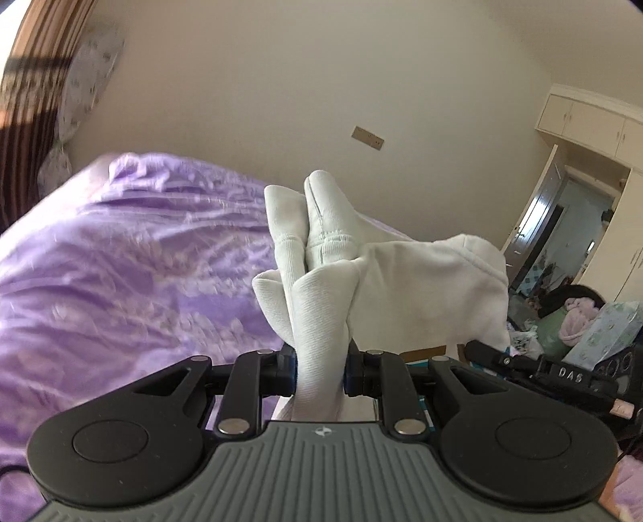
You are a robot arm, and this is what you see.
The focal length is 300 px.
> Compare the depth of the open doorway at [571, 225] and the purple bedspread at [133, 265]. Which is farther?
the open doorway
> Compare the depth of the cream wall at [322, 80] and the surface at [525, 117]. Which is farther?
the surface at [525, 117]
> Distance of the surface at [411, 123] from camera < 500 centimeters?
yes
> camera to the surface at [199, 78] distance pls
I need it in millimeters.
1485 millimeters
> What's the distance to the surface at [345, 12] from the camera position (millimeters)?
1487 millimeters
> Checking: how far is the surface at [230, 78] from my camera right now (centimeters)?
155.3 centimeters
